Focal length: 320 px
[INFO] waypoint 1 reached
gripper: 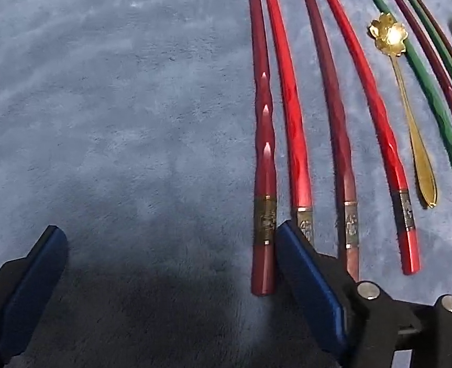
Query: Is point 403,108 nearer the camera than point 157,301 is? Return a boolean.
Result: False
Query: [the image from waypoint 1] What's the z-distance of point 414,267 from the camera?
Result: 13 cm
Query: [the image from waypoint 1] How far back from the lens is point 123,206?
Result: 12 cm
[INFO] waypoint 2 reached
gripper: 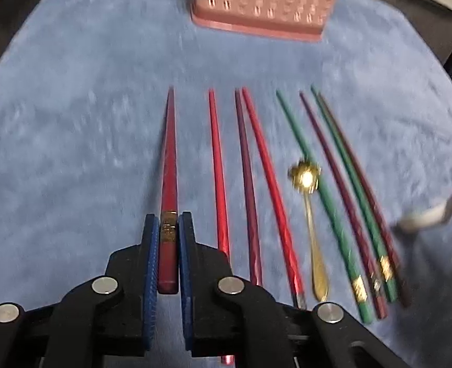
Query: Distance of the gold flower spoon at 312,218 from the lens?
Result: 26 cm
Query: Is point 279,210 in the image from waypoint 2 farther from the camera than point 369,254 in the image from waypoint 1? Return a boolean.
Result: True
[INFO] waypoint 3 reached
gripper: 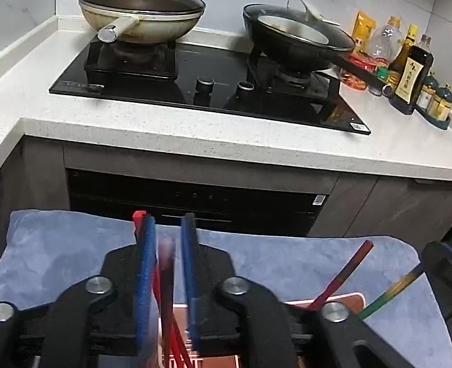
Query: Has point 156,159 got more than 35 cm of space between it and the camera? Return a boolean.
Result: True
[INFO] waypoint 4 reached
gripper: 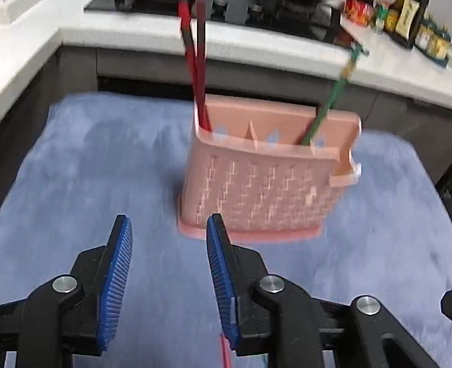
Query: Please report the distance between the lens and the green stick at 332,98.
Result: 31 cm
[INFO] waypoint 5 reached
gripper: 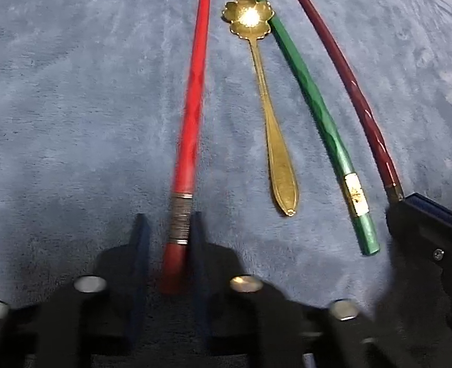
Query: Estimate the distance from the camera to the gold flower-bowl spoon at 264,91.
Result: 15 cm
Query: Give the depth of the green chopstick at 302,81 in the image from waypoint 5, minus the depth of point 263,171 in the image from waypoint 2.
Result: -11 cm
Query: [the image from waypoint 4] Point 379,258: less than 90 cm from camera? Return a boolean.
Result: True
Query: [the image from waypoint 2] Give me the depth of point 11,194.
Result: 21 cm
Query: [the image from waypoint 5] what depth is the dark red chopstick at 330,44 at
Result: 17 cm
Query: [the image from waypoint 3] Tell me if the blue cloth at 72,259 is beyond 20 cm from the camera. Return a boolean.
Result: True
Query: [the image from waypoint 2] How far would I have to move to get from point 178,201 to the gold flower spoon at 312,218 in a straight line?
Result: 11 cm
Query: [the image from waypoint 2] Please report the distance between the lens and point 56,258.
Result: 20 cm
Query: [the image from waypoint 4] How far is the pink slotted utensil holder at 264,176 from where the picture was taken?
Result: 30 cm
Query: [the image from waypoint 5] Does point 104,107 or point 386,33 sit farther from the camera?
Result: Point 386,33
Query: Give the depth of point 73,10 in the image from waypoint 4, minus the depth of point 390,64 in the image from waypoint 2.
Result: 19 cm
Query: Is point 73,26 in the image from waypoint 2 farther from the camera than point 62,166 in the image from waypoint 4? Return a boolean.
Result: False
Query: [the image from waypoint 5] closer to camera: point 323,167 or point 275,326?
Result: Point 275,326
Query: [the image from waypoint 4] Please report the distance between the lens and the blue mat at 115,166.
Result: 41 cm
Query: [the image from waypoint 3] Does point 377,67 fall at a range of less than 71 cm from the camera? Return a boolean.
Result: False
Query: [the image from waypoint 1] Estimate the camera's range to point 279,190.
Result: 14 cm
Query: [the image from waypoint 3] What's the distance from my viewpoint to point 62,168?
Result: 60 cm
